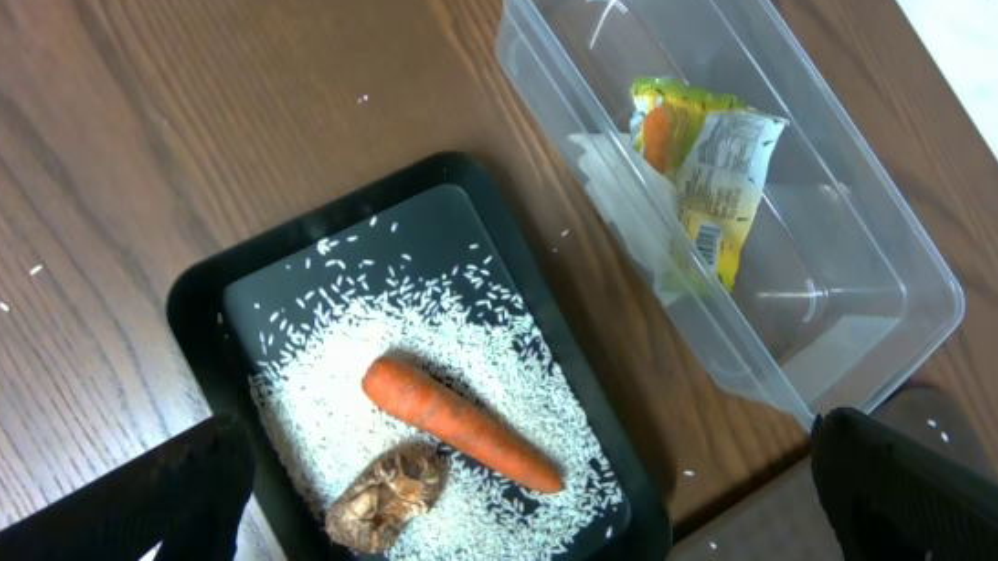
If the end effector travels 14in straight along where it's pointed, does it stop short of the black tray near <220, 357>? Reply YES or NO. NO
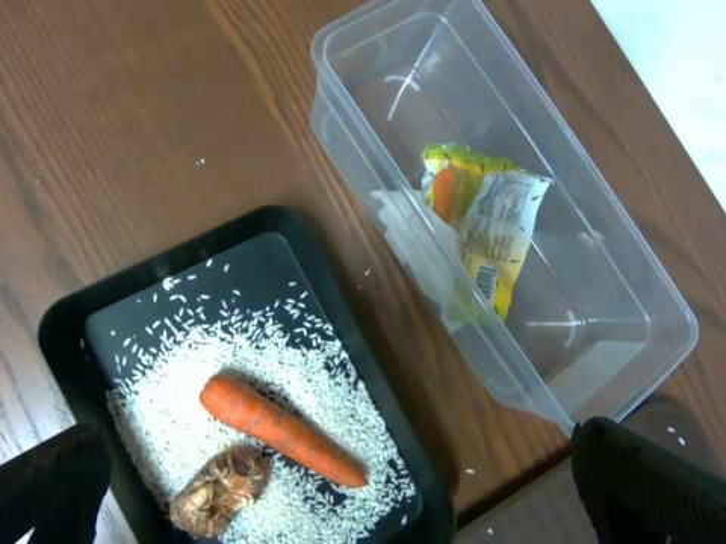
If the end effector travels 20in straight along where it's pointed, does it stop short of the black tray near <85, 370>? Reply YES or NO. NO
